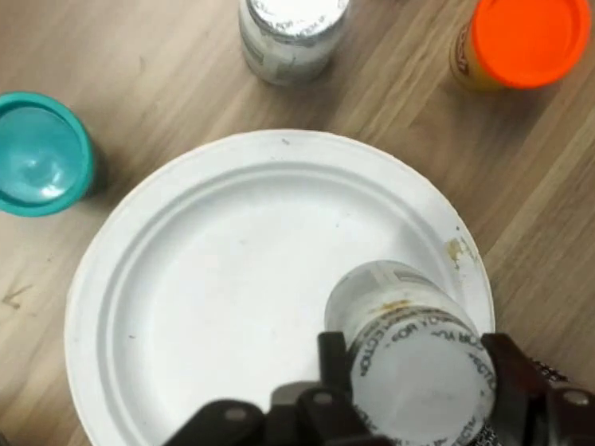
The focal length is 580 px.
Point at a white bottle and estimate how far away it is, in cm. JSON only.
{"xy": [421, 375], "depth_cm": 15.2}
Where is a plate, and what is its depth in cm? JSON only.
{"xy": [223, 249], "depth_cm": 30.3}
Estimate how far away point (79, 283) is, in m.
0.282
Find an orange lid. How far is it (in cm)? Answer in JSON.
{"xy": [527, 33], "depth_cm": 25.0}
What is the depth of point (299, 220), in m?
0.304
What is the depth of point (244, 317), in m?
0.311
